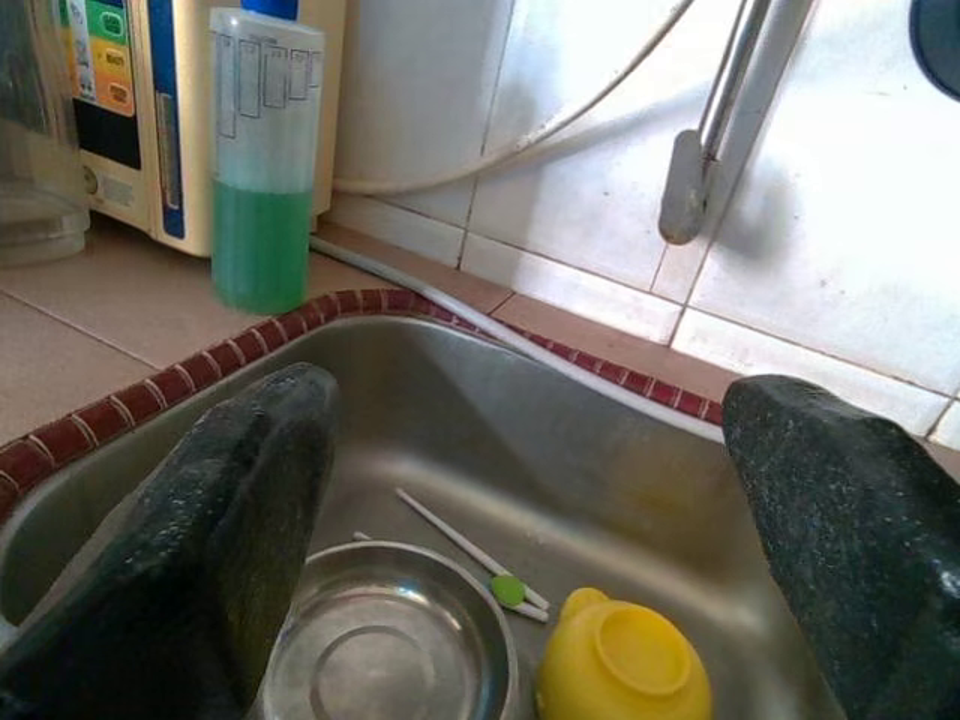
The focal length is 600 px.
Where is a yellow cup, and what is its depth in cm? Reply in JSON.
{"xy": [621, 669], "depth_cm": 34.4}
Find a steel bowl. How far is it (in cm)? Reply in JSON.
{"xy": [384, 638], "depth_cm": 39.2}
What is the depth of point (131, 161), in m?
0.386
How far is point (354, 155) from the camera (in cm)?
53.1
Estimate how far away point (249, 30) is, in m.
0.313
